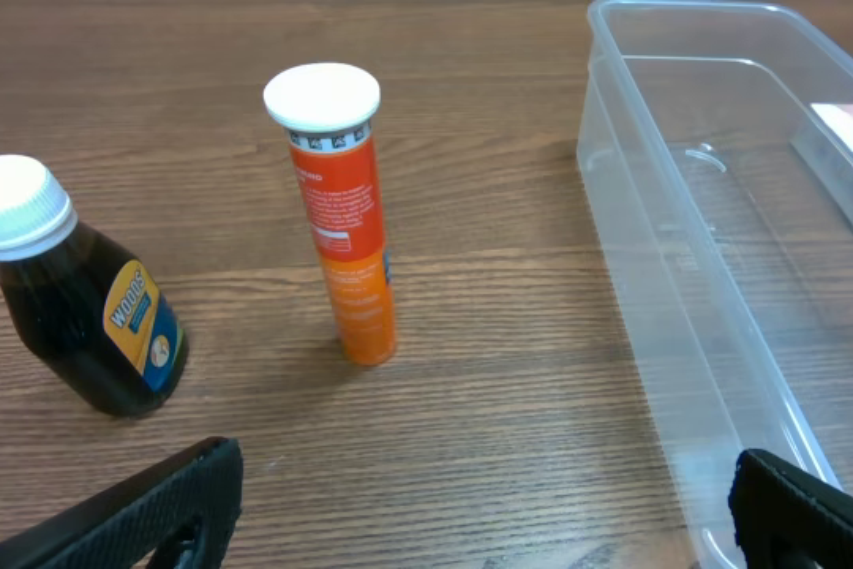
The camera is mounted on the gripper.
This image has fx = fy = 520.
Query: left or right of the jaws: the white cap near (x=26, y=206)
Result: left
Query: Suppose you drive the end effector forward by 10 cm. Would you still come up short of the white cap near (x=26, y=206)? Reply YES or NO.
Result: NO
